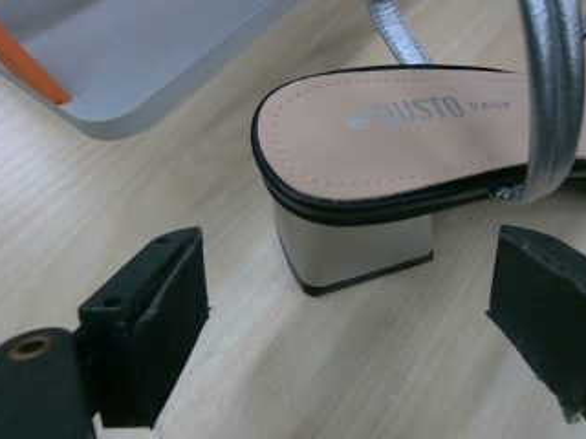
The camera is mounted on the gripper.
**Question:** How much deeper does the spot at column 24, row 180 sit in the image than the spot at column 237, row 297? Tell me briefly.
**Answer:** by 40 millimetres

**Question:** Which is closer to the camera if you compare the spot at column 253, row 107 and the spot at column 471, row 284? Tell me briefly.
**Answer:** Going with the spot at column 471, row 284.

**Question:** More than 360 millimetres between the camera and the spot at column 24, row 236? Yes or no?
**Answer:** no

